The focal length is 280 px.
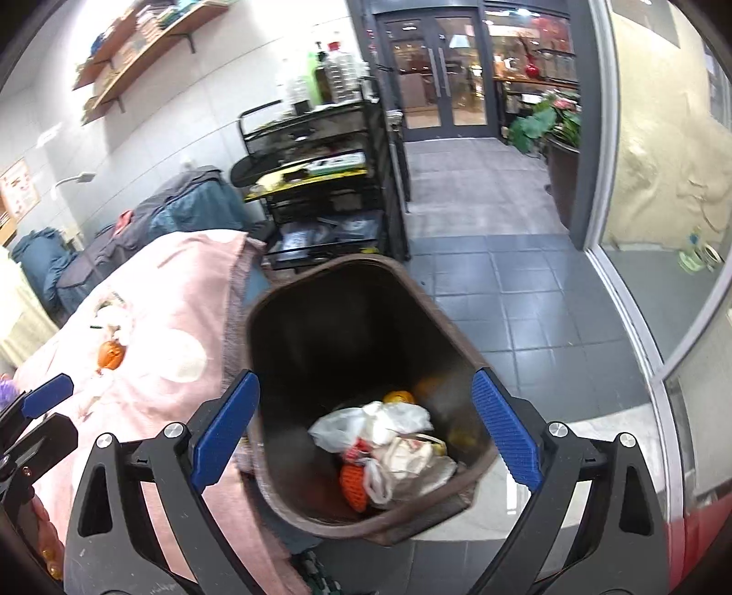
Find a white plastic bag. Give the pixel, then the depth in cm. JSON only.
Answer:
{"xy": [360, 419], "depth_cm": 37.6}

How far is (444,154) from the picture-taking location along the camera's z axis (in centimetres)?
299.0

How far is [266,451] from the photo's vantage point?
19.9 centimetres

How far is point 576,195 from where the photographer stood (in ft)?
3.518

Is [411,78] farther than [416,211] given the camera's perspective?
Yes

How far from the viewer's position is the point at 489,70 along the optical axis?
8.563 ft

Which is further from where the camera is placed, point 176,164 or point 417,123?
point 417,123

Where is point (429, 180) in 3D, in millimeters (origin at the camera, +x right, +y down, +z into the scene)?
(585, -1083, 2433)

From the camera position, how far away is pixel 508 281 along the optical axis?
116.6 centimetres

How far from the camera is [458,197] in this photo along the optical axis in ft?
6.833

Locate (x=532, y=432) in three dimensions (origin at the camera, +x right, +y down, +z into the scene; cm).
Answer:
(5.0, 4.1, 6.8)

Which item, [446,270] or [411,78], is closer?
[446,270]

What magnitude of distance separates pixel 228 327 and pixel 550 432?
1.193 ft

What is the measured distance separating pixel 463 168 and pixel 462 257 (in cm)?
170.5

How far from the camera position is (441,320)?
0.266 metres

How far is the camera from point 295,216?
0.811 m

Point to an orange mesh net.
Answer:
(355, 488)

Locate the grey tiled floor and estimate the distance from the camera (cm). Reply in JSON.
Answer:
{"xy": [503, 284], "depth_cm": 115.8}

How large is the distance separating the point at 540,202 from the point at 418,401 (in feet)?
6.855

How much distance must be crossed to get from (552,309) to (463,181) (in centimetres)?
172.8
